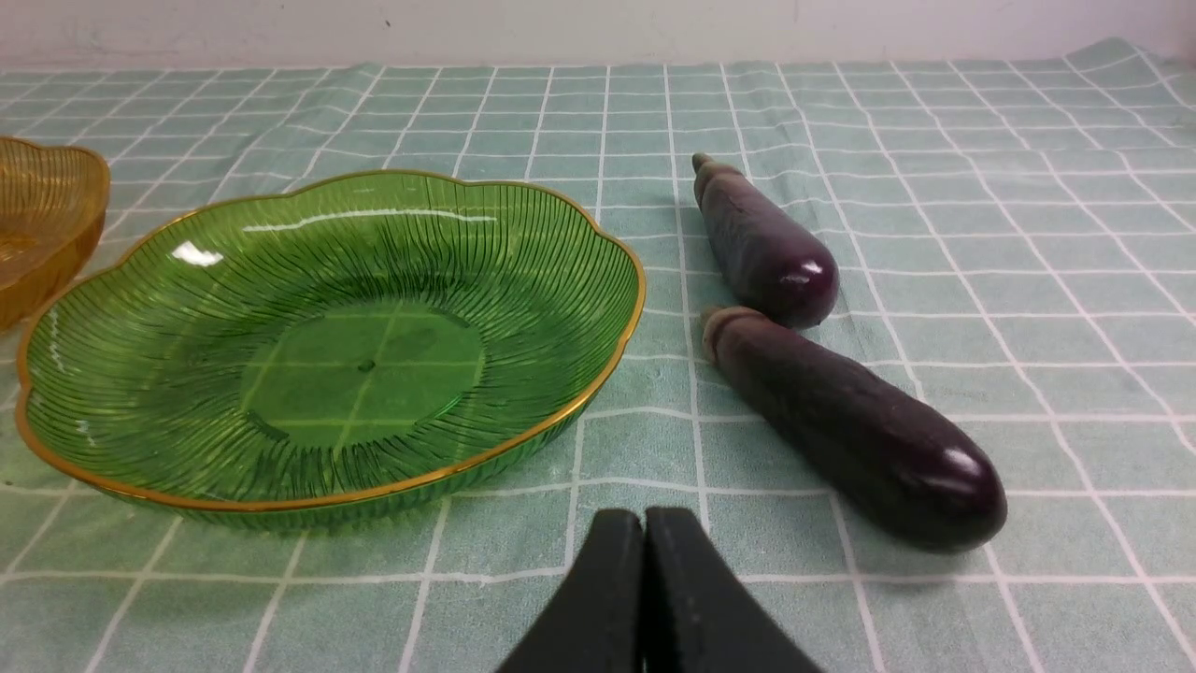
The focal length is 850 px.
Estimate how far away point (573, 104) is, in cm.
67.1
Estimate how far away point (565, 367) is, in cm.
37.4
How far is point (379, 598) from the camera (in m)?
0.284
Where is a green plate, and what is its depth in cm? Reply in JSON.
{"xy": [327, 347], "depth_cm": 40.3}
